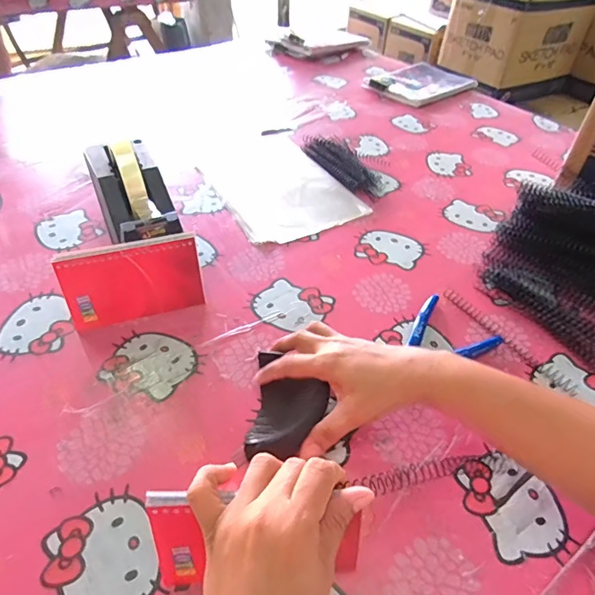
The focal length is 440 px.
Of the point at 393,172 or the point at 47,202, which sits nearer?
the point at 47,202

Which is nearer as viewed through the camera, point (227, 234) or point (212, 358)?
point (212, 358)

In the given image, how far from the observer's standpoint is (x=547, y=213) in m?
0.543

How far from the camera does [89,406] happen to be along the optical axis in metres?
0.390

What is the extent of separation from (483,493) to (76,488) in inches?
12.55

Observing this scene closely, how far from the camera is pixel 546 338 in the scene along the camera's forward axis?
469 mm

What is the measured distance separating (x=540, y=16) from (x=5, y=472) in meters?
2.010

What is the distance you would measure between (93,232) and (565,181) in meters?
0.649

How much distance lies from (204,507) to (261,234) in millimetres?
382

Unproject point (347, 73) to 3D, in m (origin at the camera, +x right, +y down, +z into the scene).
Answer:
(0.117, -0.523, 1.036)

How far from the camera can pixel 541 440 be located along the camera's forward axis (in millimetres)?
304

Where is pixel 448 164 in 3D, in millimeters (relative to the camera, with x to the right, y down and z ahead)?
(252, -222, 738)

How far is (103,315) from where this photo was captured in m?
0.451

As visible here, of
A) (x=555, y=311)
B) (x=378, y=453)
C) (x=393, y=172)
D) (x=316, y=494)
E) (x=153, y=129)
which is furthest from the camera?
(x=153, y=129)

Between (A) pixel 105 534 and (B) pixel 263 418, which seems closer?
(A) pixel 105 534

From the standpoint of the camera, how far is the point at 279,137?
2.544ft

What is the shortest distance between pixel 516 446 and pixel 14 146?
816mm

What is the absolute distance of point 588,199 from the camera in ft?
1.784

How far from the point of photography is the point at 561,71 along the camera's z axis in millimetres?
1845

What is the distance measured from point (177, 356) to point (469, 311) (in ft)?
1.035

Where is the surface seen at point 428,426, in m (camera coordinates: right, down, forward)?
(0.116, 0.114, 0.392)

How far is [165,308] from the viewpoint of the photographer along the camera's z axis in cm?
47.1

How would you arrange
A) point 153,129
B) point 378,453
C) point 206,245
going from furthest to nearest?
point 153,129, point 206,245, point 378,453
